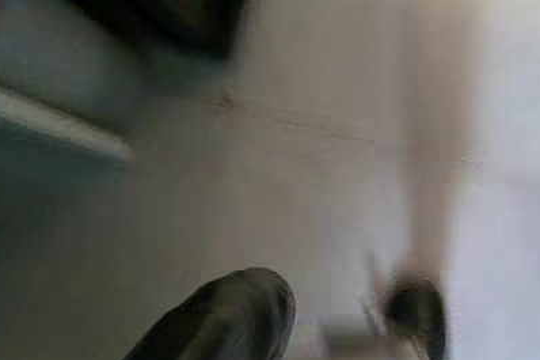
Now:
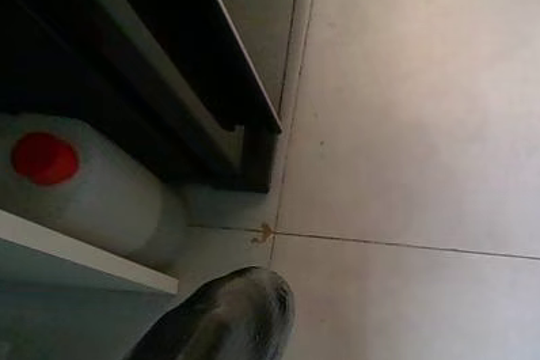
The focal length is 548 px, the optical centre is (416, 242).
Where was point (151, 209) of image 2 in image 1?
[95, 66]
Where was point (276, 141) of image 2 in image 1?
[242, 7]
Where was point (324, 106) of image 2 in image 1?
out of view
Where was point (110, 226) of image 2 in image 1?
[42, 78]
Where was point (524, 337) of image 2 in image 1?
[478, 252]
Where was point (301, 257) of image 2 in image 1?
[260, 137]
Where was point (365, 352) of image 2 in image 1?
[314, 243]
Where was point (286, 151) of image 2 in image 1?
[255, 18]
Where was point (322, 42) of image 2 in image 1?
out of view
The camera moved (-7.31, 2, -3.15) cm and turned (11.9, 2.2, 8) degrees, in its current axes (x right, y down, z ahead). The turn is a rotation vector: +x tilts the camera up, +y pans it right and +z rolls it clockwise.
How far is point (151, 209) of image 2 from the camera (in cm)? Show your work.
In image 1: (95, 66)
Lens distortion: small
Without the rotation = (95, 66) rotated by (-11.9, -2.2, -8) degrees = (65, 229)
Shift in x = 65 - 151 = -86 px
Pixels from centre = 65 - 416 = -351 px
Depth = (focal length · move right - pixels from centre · move ahead) / shift = (548 · (-7.31) - (-351) · (-3.15)) / (-86) = (-4005.88 - 1105.65) / (-86) = -5111.53 / (-86) = 59.4 cm
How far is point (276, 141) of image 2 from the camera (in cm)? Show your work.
In image 1: (242, 7)
Lens distortion: small
Without the rotation = (242, 7) rotated by (-11.9, -2.2, -8) degrees = (208, 156)
Shift in x = 208 - 276 = -68 px
Pixels from centre = 208 - 416 = -208 px
Depth = (focal length · move right - pixels from centre · move ahead) / shift = (548 · (-7.31) - (-208) · (-3.15)) / (-68) = (-4005.88 - 655.2) / (-68) = -4661.08 / (-68) = 68.5 cm
